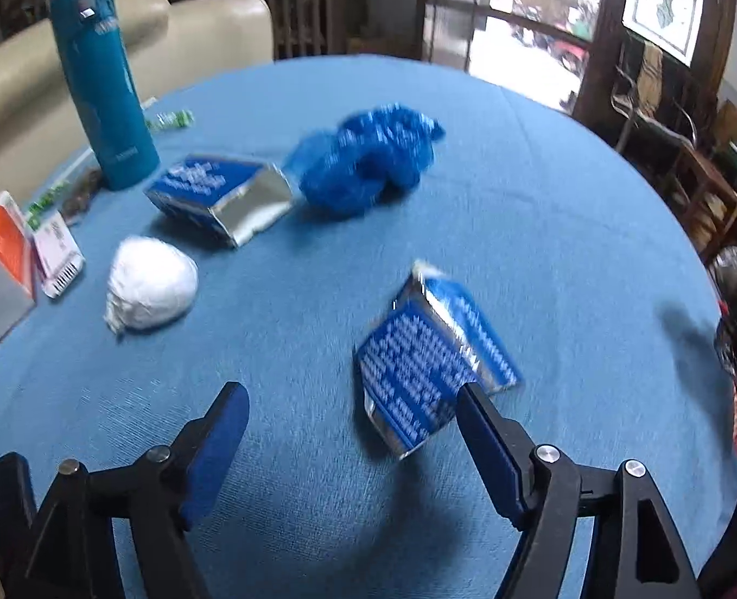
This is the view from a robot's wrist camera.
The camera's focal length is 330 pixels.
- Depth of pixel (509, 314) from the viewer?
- 185mm.
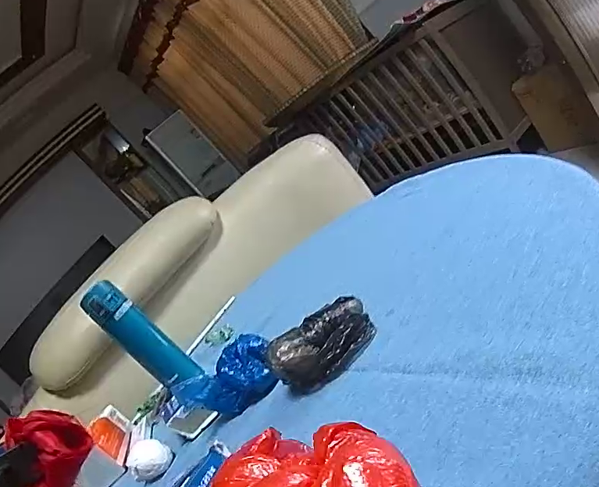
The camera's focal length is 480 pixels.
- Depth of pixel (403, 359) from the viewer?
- 381mm.
